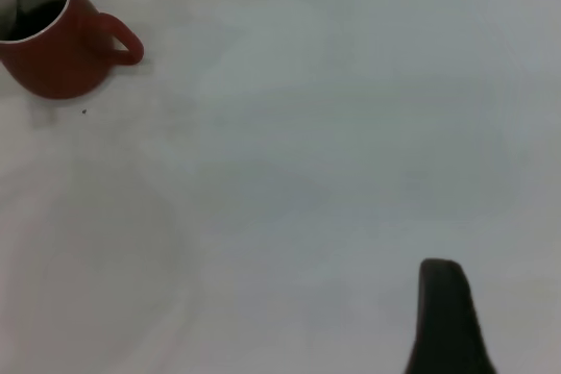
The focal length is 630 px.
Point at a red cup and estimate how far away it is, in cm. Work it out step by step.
Position in the image: (66, 60)
Opposite edges: (21, 85), (88, 0)
Apparent size = √((88 − 21)² + (85 − 0)²) = 108 px
True size ≈ 9.7 cm
Distance = focal length × true size ÷ apparent size = 630 × 9.7 ÷ 108 = 56.6 cm
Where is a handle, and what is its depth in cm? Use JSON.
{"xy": [102, 22], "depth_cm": 56.2}
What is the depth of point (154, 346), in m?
0.478
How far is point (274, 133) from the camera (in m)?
0.557
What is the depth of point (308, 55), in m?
0.594
